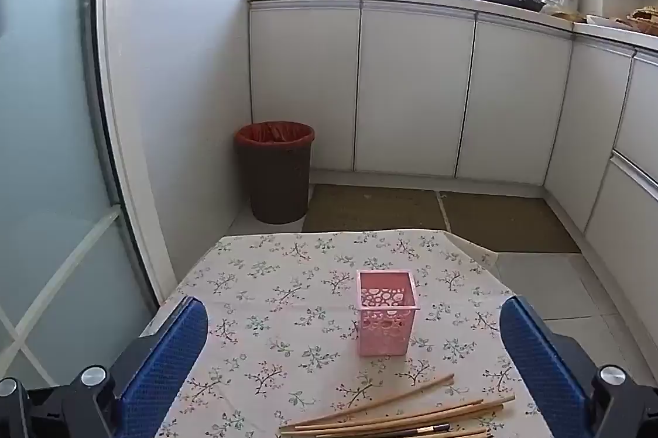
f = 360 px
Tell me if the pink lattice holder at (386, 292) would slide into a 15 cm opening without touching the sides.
Yes

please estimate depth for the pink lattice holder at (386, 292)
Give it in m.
0.494 m

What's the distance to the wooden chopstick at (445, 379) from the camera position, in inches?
17.2 in

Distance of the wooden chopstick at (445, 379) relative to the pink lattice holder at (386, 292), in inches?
5.9 in

